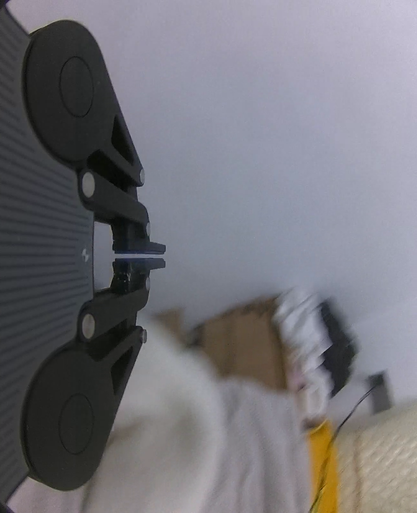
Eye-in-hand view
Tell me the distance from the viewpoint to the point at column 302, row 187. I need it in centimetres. 54.2 cm
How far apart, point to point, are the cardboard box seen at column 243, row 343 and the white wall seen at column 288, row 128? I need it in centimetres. 62.2 cm
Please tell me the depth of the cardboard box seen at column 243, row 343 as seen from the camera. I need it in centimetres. 72.2 cm
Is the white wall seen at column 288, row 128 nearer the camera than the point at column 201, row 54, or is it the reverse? the point at column 201, row 54
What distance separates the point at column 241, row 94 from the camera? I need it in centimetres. 41.0 cm
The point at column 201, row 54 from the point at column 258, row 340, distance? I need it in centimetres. 76.5 cm
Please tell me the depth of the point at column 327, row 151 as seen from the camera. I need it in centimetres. 47.2 cm
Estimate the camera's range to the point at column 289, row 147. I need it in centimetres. 48.0 cm
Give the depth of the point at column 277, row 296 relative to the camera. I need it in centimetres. 78.9 cm
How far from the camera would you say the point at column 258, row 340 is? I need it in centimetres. 70.0 cm
